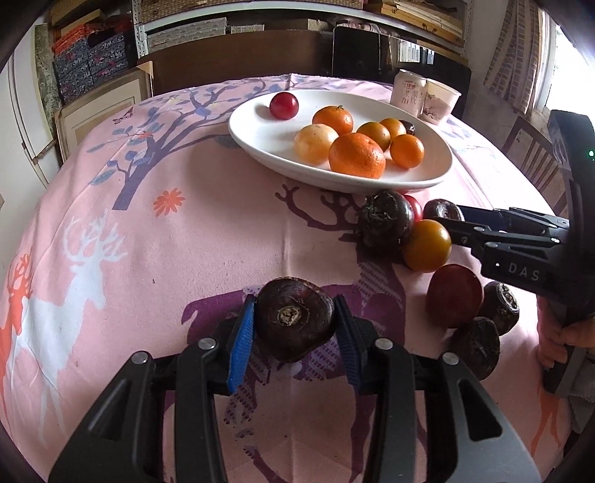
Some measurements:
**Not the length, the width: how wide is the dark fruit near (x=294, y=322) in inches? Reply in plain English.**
That'd be about 1.5 inches.

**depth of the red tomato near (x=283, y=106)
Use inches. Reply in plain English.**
Maybe 9.9 inches.

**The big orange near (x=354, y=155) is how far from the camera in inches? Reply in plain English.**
Depth: 6.1 inches.

